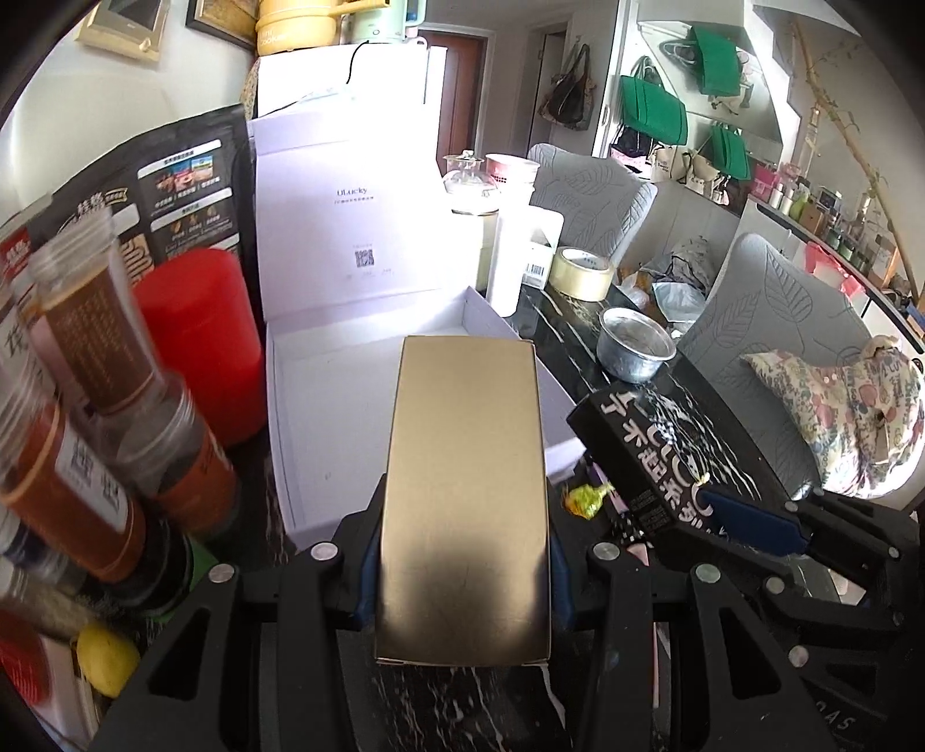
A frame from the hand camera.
1. Before the grasp: does the gold box seen at (463, 565) fit within a 2 centimetres grip aperture? Return JSON.
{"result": false}
2. which is nearer, the red canister seen at (194, 301) or the gold box seen at (463, 565)
Return JSON.
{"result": "gold box"}
